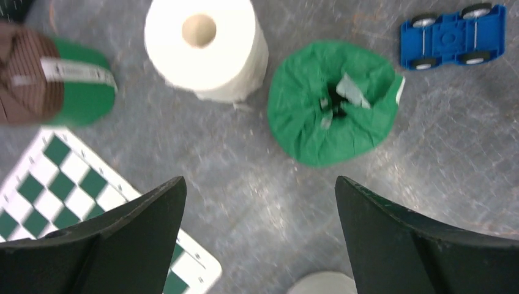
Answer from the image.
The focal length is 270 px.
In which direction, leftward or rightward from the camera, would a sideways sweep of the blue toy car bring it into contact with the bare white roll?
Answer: leftward
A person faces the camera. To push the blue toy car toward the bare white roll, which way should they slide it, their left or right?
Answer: right
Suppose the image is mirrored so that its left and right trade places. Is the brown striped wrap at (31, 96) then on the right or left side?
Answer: right
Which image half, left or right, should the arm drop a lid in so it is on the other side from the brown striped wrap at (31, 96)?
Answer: right
